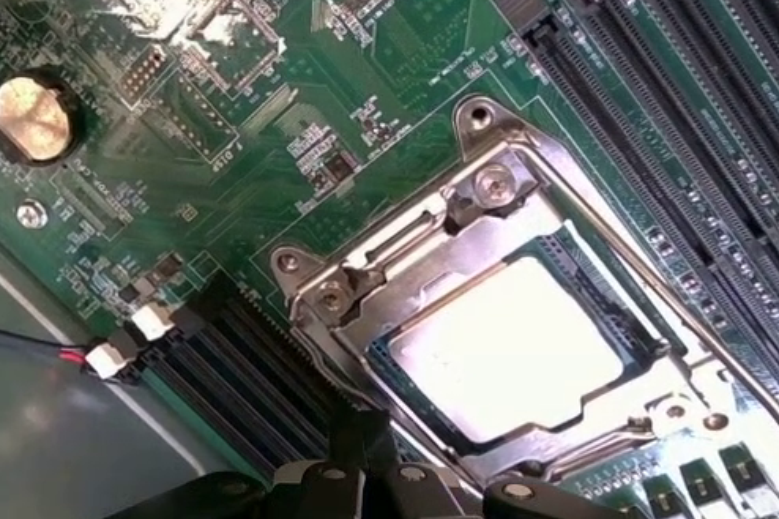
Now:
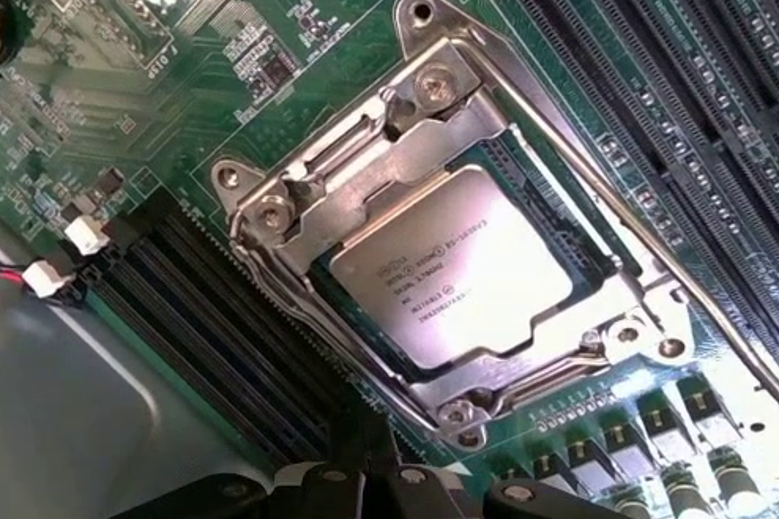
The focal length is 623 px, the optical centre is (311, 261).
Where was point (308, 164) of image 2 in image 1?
[369, 254]
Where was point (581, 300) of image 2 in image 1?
[630, 380]
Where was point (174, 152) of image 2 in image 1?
[234, 238]
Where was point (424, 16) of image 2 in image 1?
[482, 119]
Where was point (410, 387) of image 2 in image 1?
[462, 459]
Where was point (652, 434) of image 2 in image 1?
[697, 503]
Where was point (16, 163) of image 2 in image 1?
[76, 247]
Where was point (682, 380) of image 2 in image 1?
[724, 450]
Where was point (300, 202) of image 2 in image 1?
[358, 287]
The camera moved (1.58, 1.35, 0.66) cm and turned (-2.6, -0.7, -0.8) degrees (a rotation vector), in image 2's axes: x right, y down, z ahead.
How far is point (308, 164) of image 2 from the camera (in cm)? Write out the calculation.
Match in image 1: (369, 254)
Lens distortion: small
Without the rotation = (369, 254) rotated by (2.6, 0.7, 0.8) degrees = (377, 227)
Parallax in x = 377 - 308 = 69 px
Pixels from centre = 377 - 311 = 66 px
Depth = (focal length * move right - pixels from centre * move ahead) / parallax = (623 * 1.58 - 66 * 0.66) / 69 = (984.34 - 43.56) / 69 = 940.78 / 69 = 13.6 cm
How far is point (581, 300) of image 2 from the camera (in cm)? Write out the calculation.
Match in image 1: (630, 380)
Lens distortion: small
Without the rotation = (630, 380) rotated by (2.6, 0.7, 0.8) degrees = (636, 356)
Parallax in y = 356 - 300 = 56 px
Pixels from centre = 356 - 261 = 95 px
Depth = (focal length * move down - pixels from centre * move ahead) / parallax = (623 * 1.35 - 95 * 0.66) / 56 = (841.05 - 62.7) / 56 = 778.35 / 56 = 13.9 cm
